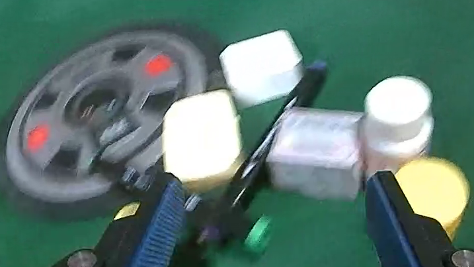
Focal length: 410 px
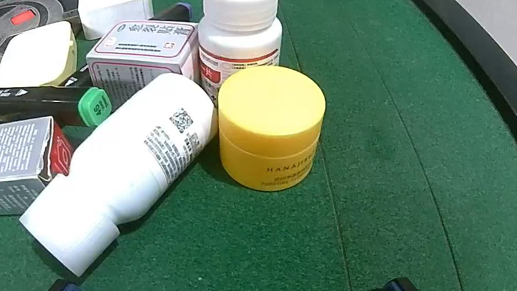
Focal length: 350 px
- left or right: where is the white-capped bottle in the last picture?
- left
